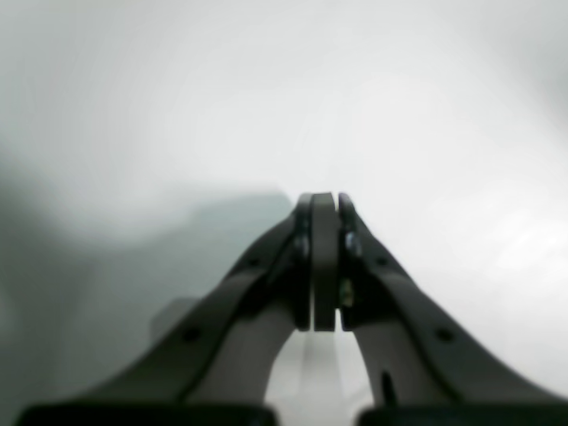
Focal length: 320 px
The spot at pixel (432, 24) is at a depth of 13.5 cm.
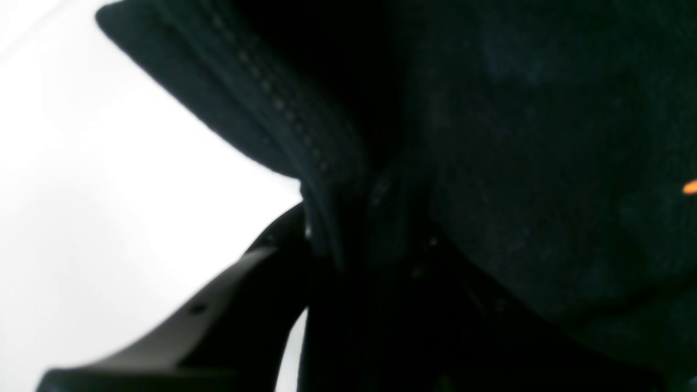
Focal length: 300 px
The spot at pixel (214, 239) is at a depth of 16.7 cm.
